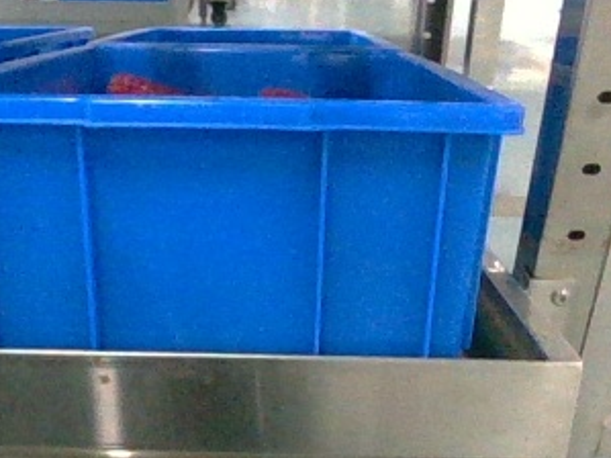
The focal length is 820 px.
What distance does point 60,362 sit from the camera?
0.481 meters

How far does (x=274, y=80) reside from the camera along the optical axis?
0.921 meters

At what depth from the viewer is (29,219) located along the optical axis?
18.47 inches

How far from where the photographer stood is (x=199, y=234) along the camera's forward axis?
0.474m

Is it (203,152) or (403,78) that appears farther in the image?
(403,78)

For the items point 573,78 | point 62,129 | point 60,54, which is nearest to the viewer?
point 62,129

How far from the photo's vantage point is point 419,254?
485 mm

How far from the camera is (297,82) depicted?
3.022ft

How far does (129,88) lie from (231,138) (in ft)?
1.437

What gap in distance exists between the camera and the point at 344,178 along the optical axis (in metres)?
0.466

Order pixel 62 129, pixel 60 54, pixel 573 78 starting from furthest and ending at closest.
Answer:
pixel 60 54
pixel 573 78
pixel 62 129

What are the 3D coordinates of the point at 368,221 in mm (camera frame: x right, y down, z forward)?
(35, -3, 475)

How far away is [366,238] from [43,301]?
0.196 metres

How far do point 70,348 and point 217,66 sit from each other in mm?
489

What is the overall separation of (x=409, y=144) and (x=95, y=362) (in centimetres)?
22.3

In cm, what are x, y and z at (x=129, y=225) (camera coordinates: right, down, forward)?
(-10.2, -0.1, 47.2)

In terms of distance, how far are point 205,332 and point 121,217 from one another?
0.086 m

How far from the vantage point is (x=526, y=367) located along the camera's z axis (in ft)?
1.630

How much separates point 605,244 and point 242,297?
292 mm

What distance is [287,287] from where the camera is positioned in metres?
0.487

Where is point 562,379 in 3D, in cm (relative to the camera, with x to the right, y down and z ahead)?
(15.6, 9.3, 50.3)

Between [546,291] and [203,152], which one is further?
[546,291]
